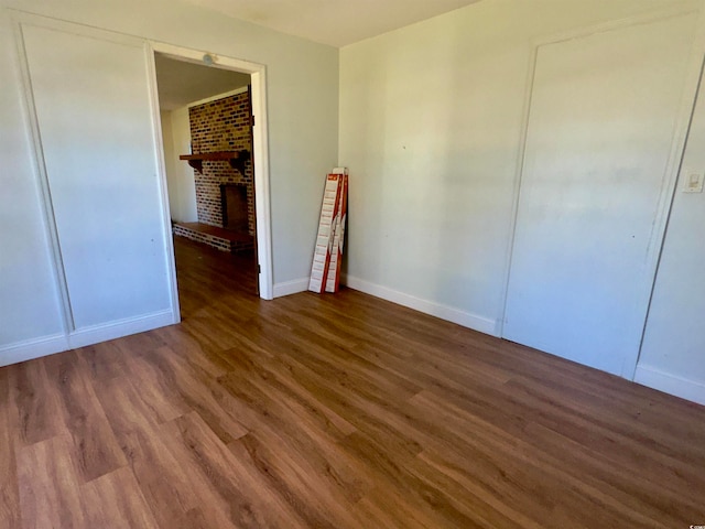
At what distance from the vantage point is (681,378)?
2.16 meters

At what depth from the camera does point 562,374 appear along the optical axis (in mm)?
2408

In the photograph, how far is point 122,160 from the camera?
266cm

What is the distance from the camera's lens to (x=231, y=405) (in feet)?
6.70

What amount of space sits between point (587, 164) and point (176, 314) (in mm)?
3225

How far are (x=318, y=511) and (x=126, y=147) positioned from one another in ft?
8.65

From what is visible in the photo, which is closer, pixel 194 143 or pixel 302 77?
pixel 302 77

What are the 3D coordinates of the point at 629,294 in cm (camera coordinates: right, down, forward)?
(169, 18, 227)

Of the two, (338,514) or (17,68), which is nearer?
(338,514)

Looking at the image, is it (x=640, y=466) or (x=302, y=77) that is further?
(x=302, y=77)

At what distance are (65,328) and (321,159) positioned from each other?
8.51ft

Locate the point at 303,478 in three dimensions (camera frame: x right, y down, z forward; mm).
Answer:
(-206, 902, 1562)

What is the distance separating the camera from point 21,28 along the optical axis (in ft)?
7.21

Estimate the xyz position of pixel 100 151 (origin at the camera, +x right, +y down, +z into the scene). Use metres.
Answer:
(-1.74, -0.78, 2.56)

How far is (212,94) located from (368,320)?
15.8 feet

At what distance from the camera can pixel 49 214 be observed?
244 centimetres

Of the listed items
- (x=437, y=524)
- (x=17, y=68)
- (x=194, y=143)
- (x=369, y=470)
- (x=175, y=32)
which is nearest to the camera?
(x=437, y=524)

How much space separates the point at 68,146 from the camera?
96.3 inches

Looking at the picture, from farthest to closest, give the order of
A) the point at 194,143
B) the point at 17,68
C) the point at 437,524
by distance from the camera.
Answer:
the point at 194,143 → the point at 17,68 → the point at 437,524

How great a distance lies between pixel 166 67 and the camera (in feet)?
14.0

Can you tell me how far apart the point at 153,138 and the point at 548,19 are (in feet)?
9.24

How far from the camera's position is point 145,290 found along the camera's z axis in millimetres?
2936

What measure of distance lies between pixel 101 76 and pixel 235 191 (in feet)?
12.9
